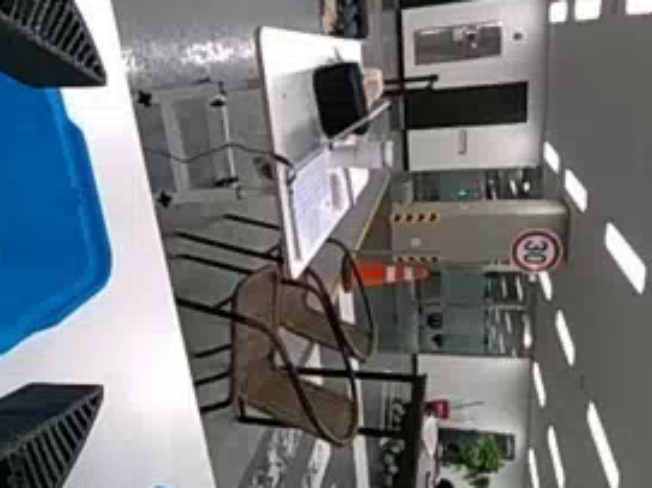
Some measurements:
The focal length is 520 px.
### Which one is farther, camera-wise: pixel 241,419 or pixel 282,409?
Pixel 241,419

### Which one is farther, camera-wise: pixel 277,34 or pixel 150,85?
Pixel 150,85

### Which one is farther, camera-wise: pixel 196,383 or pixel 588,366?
Pixel 588,366

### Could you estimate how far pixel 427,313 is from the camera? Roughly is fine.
35 feet

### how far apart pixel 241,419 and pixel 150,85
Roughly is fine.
5 feet

